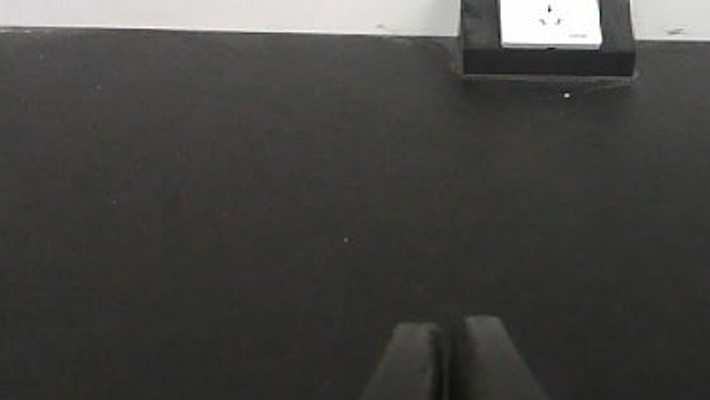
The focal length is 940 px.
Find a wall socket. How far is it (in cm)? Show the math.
Position in the image: (549, 0)
Edge pixels: (499, 5), (598, 5)
Apparent size = 598 - 499 = 99 px
Real size ≈ 8.5 cm
Depth = focal length · real size / apparent size = 940 · 8.5 / 99 = 80.7 cm
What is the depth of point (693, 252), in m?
0.562
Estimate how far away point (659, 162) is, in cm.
66.2
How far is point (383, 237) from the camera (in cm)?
56.6
